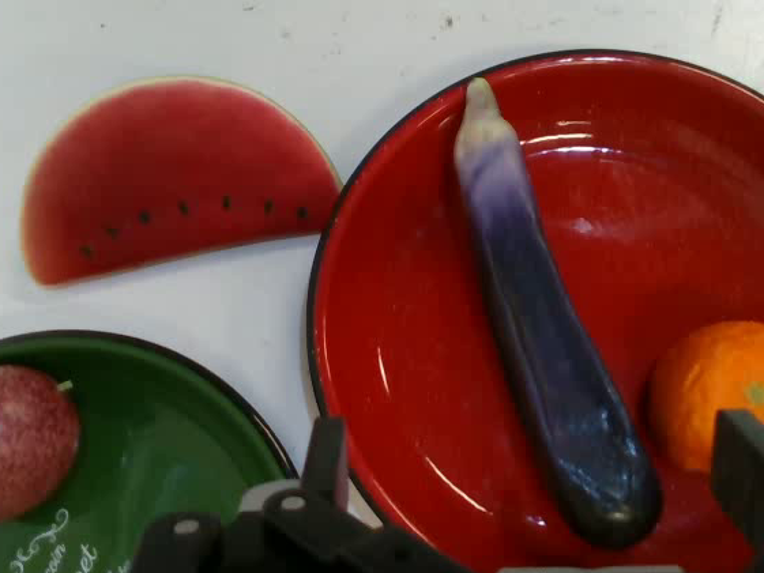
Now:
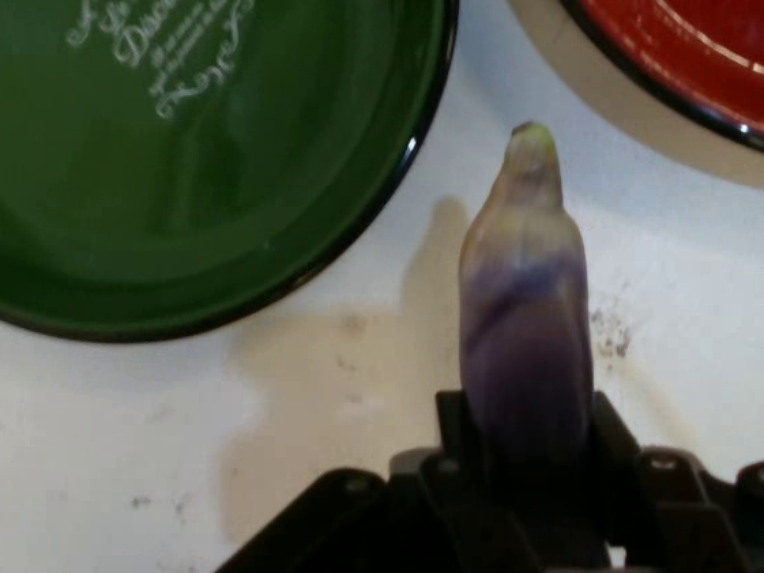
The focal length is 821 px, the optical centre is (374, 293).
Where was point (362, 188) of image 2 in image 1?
out of view
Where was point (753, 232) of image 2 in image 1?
out of view
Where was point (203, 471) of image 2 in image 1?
out of view
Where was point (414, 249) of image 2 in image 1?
out of view
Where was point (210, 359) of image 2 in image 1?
out of view
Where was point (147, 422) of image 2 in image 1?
out of view
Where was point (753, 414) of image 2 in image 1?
out of view
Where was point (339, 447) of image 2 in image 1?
out of view
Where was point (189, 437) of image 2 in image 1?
out of view
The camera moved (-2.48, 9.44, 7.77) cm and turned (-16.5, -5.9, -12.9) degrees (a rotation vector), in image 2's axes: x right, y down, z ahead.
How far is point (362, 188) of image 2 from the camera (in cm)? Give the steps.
In image 1: out of view, so can't triangulate
Depth ≈ 27.7 cm
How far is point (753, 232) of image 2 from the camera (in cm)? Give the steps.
In image 1: out of view, so can't triangulate
Depth ≈ 27.8 cm
